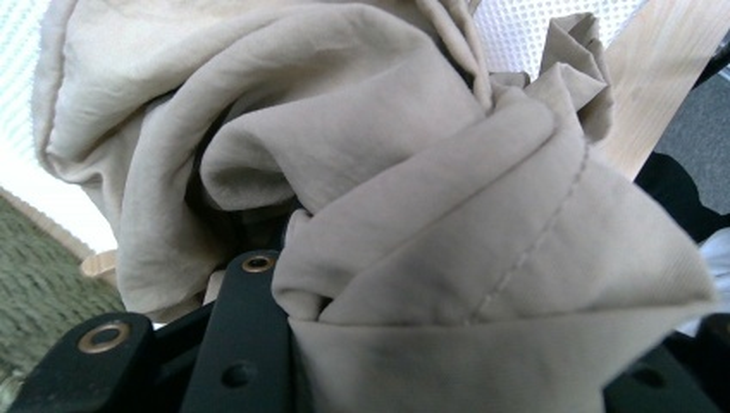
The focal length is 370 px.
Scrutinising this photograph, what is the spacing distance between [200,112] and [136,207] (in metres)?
0.032

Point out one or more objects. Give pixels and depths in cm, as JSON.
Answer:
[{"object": "garment", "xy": [448, 258], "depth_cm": 6.3}]

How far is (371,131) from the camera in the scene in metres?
0.073

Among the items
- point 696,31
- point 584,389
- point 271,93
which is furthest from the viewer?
point 696,31

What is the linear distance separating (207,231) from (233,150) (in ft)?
0.123

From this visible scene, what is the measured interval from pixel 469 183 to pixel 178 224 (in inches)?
3.09

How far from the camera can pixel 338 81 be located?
0.269 feet

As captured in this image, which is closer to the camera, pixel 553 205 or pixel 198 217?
pixel 553 205

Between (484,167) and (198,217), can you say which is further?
(198,217)

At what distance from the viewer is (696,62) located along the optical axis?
0.285 metres

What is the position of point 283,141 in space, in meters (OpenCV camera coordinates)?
(-0.017, -0.013, 0.078)

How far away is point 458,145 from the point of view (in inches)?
2.67

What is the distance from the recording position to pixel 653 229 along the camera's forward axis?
0.066m

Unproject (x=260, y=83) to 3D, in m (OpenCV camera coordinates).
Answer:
(-0.023, -0.028, 0.084)

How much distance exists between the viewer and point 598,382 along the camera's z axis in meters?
0.052

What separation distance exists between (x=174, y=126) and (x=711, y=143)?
4.489 ft

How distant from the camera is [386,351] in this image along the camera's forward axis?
2.37 inches

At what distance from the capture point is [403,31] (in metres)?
0.075
